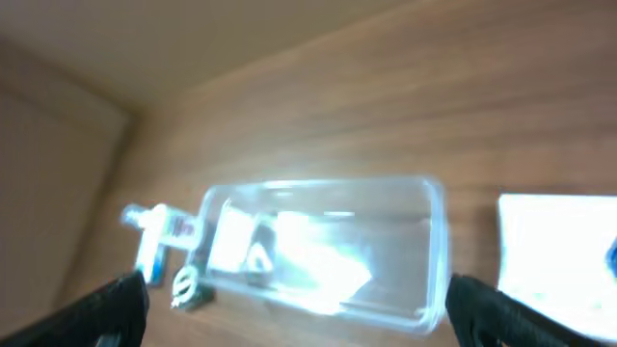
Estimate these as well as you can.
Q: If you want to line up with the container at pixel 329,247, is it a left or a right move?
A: Right
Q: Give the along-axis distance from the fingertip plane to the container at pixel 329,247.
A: About 26.7 cm
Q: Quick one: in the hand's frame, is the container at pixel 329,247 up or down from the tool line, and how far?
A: Down 19.3 cm
